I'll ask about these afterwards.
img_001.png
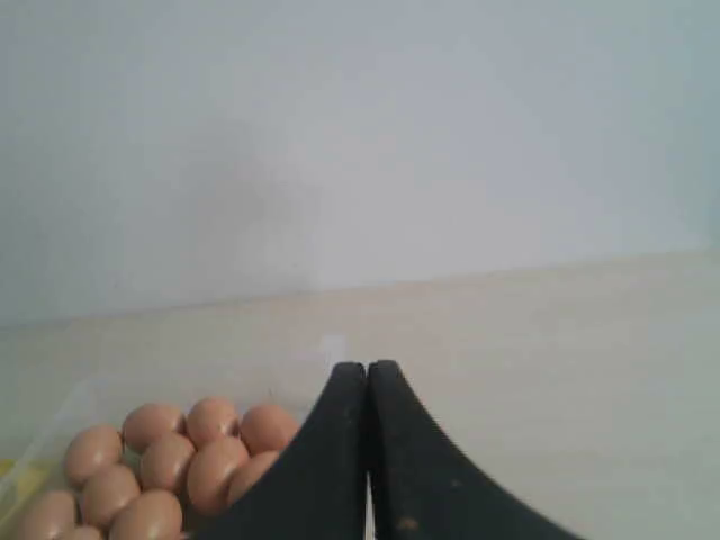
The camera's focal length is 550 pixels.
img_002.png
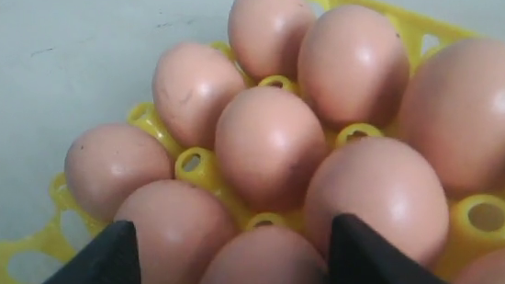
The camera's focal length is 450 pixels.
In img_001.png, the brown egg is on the left.
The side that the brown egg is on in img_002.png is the right.
